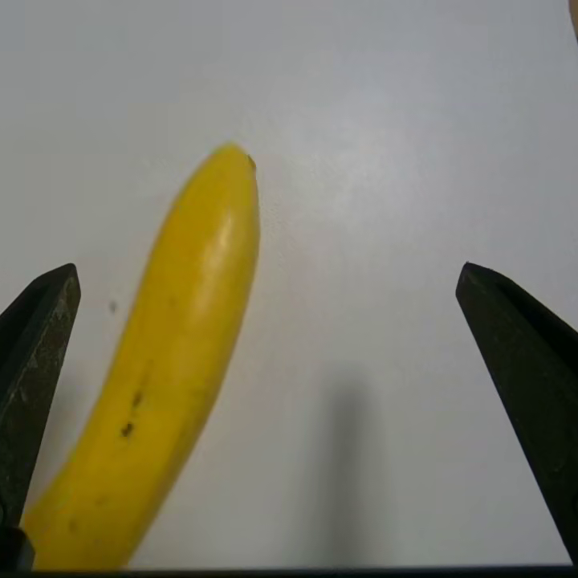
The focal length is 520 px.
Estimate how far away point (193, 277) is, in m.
0.157
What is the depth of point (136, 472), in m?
0.147
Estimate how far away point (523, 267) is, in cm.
19.2
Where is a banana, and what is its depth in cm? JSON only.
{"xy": [96, 508], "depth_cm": 14.5}
